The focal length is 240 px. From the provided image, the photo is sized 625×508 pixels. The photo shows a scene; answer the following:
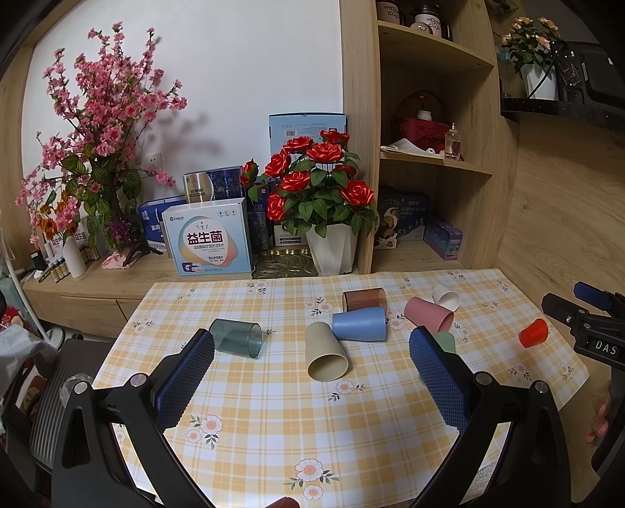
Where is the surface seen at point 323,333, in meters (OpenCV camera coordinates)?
(0.023, 0.136, 0.433)

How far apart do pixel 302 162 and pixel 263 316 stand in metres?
0.369

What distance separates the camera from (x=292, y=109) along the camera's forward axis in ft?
2.590

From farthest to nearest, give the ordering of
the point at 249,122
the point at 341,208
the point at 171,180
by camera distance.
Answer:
1. the point at 249,122
2. the point at 171,180
3. the point at 341,208

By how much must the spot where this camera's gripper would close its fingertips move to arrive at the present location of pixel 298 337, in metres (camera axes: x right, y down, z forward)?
(-0.026, 0.131, 0.364)

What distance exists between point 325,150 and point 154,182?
83.5 centimetres

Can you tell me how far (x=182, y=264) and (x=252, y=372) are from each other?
50.9 centimetres

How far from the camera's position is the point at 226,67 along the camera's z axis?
67.5 cm

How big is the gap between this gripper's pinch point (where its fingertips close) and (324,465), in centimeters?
29.0

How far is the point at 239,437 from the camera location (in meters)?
0.290

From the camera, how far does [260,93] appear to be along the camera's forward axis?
748mm

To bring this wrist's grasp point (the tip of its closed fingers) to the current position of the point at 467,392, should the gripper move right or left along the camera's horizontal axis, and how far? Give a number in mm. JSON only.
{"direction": "right", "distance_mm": 54}

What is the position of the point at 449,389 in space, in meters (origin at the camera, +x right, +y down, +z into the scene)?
(0.051, 0.048, 0.068)

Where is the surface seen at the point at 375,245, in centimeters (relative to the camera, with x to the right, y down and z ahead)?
(24.8, -5.6, 90.0)

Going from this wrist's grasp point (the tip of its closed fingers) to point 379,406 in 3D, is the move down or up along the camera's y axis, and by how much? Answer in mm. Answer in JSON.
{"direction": "down", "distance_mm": 212}

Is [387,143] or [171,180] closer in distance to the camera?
[171,180]

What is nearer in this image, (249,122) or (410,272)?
(410,272)

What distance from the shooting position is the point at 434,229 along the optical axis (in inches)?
34.95

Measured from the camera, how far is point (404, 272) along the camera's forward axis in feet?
2.342

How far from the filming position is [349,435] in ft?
0.973

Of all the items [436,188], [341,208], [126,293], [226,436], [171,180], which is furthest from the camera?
[436,188]

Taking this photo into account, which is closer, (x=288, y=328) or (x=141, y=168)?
(x=288, y=328)

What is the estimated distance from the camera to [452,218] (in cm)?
84.0

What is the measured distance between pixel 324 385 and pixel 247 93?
97.1 cm

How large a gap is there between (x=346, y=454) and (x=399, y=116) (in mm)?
988

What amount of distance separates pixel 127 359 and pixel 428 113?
1.178 meters

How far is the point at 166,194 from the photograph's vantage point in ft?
2.962
